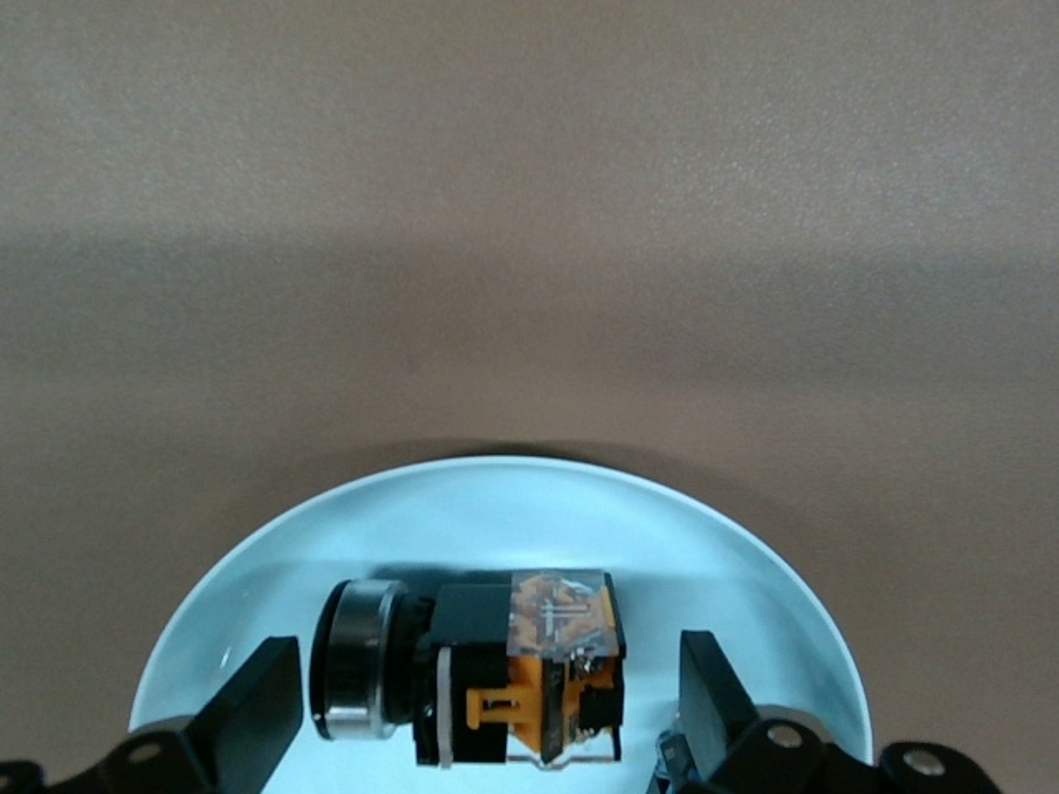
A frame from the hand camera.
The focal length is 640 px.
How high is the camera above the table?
The camera is at 5.9 inches.
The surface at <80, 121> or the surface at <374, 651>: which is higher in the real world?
It's the surface at <374, 651>.
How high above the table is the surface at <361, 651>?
Its height is 1.2 inches.
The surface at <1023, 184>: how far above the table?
It's 0.0 inches up.
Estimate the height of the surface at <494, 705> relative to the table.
It's 1.5 inches up.
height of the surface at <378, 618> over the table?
Its height is 1.0 inches.
